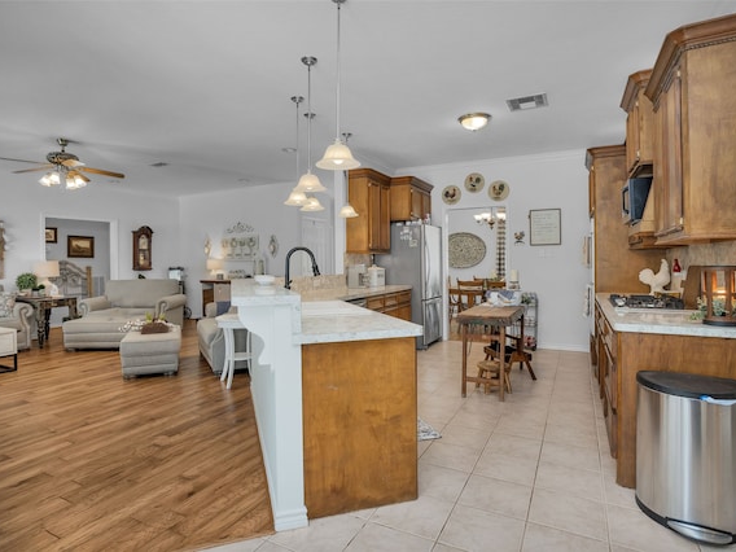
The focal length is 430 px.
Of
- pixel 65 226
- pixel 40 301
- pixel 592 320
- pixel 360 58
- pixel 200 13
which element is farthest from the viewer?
pixel 65 226

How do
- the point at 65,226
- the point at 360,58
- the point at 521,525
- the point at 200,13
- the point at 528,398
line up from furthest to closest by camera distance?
the point at 65,226, the point at 528,398, the point at 360,58, the point at 200,13, the point at 521,525

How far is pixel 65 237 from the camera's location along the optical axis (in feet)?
28.7

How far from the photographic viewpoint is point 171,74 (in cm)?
320

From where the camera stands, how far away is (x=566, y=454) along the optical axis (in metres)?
2.67

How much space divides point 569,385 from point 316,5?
3779 millimetres

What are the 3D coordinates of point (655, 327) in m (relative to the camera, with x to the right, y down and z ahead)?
(1.41, 0.25, 2.14)

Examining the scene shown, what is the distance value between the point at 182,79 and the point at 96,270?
751cm

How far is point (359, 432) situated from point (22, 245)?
23.9 feet

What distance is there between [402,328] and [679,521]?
1433 mm

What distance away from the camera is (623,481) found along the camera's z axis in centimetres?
228

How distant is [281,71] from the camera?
10.4 feet

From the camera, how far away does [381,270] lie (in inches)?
225

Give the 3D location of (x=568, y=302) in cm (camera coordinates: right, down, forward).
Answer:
(260, 35, 565)

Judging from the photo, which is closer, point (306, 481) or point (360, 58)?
point (306, 481)

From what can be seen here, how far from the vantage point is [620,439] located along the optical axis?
2.30 metres

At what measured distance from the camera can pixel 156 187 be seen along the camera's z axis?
7926mm

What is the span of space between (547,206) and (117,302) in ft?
21.7

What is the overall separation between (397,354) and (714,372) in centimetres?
149

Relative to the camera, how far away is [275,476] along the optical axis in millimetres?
2011

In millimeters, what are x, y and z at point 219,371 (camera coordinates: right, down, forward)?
(-1606, 1031, 4627)

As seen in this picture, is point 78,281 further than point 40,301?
Yes

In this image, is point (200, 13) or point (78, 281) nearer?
point (200, 13)
